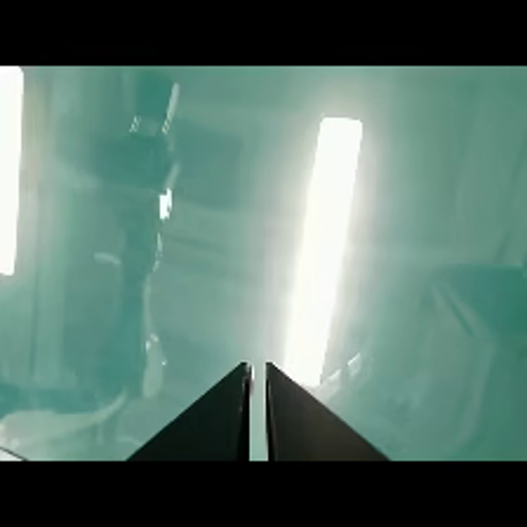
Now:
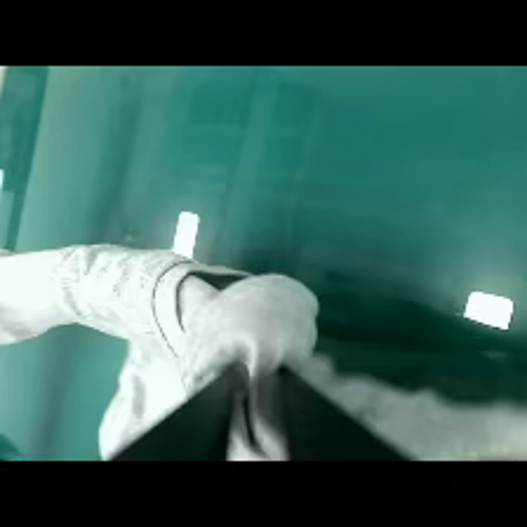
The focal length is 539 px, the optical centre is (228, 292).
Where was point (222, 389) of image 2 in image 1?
on the gripper
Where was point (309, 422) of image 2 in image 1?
on the gripper
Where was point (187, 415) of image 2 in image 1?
on the gripper
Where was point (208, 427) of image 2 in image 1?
on the gripper
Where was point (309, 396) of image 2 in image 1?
on the gripper
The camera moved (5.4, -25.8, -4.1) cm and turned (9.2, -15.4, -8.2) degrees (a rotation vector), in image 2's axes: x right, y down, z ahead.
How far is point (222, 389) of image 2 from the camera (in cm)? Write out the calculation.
In image 1: it moves with the camera, so can't triangulate
Depth: about 14.4 cm
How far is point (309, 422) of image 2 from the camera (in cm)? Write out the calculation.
In image 1: it moves with the camera, so can't triangulate
Depth: about 12.2 cm
